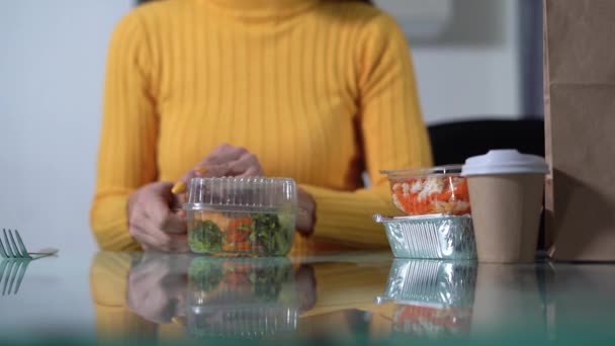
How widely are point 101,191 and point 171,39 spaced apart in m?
0.32

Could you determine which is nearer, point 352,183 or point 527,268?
point 527,268

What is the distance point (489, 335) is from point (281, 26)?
1.19 meters

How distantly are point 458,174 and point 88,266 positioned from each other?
1.21ft

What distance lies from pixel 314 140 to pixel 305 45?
21 cm

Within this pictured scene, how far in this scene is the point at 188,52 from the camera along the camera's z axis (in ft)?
4.52

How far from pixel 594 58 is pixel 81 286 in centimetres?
48

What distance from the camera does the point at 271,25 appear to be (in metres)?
1.40

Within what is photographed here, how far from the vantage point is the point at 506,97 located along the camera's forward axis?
8.27ft

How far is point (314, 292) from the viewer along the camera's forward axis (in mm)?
433

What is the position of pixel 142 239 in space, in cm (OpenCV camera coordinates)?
(-23, 9, 101)

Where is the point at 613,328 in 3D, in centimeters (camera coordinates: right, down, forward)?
(12, 6, 28)

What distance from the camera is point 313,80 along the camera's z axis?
1.38 meters

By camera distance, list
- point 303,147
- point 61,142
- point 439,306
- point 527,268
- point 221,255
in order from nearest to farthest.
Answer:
point 439,306 → point 527,268 → point 221,255 → point 303,147 → point 61,142

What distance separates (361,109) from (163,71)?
37 centimetres

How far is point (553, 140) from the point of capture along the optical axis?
0.67m

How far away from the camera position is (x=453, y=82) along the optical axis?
251 cm

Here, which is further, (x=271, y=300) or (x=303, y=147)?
(x=303, y=147)

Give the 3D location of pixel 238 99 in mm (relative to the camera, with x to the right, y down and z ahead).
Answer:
(-128, -135, 1361)

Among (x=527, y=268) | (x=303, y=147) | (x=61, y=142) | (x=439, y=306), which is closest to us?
(x=439, y=306)

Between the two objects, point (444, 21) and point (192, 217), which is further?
point (444, 21)

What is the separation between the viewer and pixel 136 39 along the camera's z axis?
1.36m

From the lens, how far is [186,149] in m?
1.28
